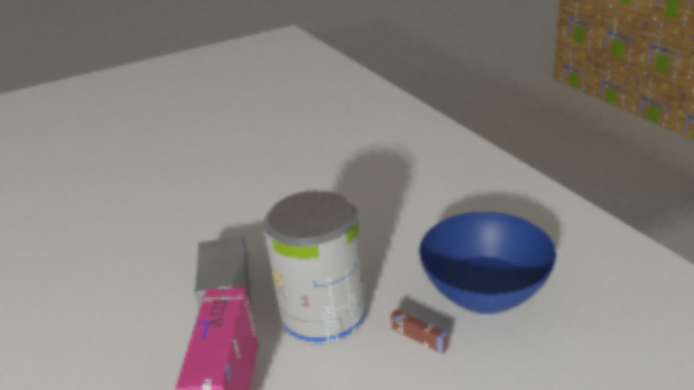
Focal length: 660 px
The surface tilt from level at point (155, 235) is 0 degrees.
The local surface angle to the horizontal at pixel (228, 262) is 0 degrees.
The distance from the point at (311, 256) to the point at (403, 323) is 4.1 in.
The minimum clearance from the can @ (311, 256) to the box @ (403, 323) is 0.9 in.
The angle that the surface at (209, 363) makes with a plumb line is 90 degrees.
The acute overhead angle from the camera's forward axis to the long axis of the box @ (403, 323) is 46 degrees.
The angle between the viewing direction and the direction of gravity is 58 degrees.
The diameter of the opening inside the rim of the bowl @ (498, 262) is 4.5 in.
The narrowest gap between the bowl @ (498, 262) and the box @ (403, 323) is 1.1 in.
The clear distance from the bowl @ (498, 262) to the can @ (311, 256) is 2.0 in.
